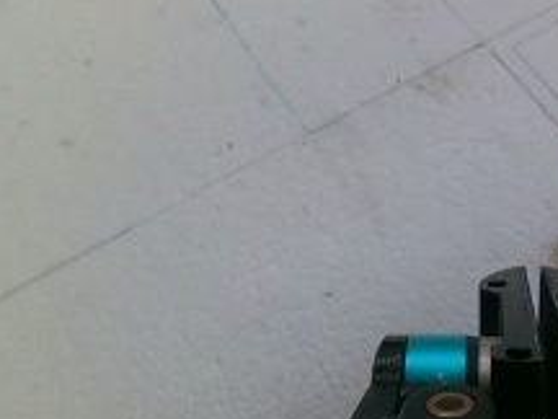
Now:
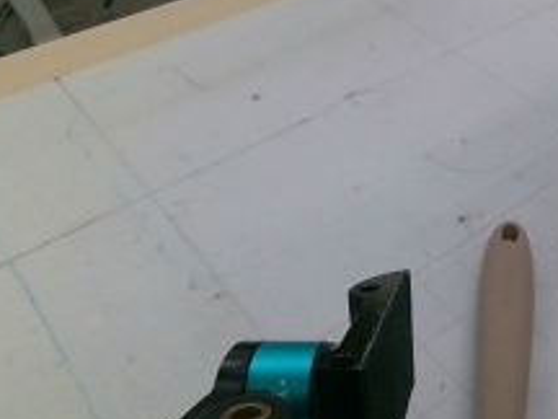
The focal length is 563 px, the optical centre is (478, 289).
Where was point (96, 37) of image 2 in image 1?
out of view
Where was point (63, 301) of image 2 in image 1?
out of view
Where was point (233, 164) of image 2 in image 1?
out of view
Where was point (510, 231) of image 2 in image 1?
out of view
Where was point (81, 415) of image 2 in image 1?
[251, 75]
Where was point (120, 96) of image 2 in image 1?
out of view
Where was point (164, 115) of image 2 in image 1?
out of view
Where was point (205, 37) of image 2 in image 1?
out of view
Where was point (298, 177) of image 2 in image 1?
out of view
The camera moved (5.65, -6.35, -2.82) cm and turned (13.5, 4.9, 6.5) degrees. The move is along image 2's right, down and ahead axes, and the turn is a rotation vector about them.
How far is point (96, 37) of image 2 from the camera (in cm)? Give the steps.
Same point in image 1: out of view, so can't triangulate
Estimated depth ≈ 39.1 cm
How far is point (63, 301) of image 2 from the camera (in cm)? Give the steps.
Same point in image 1: out of view, so can't triangulate
Estimated depth ≈ 23.9 cm
